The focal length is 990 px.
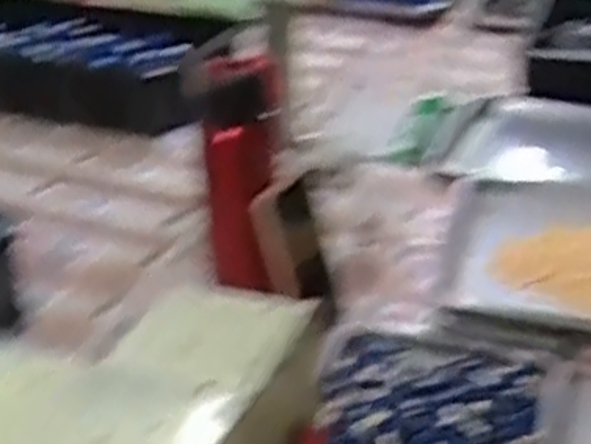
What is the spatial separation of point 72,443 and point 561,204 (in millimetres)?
709

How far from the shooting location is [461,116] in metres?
1.267

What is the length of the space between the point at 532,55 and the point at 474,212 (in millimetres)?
300

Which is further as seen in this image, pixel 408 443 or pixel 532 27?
pixel 532 27

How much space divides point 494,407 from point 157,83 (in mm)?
638

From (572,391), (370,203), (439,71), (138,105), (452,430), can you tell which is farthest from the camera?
(439,71)

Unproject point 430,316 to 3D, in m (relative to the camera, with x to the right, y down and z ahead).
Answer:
(0.127, 0.089, 0.933)

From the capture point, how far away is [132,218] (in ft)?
3.712

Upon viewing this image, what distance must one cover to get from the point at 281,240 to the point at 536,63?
57.7 cm

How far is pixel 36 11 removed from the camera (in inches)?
60.20

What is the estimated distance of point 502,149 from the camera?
132.9 cm

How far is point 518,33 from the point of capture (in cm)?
156.4

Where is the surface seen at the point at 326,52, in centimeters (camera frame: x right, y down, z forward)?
(4.8, -26.3, 154.7)

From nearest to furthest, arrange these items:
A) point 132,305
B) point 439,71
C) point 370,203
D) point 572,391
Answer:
point 572,391
point 132,305
point 370,203
point 439,71

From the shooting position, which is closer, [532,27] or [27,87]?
[27,87]

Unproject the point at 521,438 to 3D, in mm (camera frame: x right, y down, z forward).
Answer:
(179, 172, 784)

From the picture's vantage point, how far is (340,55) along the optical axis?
154.3 centimetres

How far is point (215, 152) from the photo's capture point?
2.836ft

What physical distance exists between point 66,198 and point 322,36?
1.697 ft

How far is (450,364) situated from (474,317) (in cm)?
6.0

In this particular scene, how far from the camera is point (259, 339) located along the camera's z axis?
0.483 meters

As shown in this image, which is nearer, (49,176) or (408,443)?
(408,443)

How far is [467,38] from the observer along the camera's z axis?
5.199ft
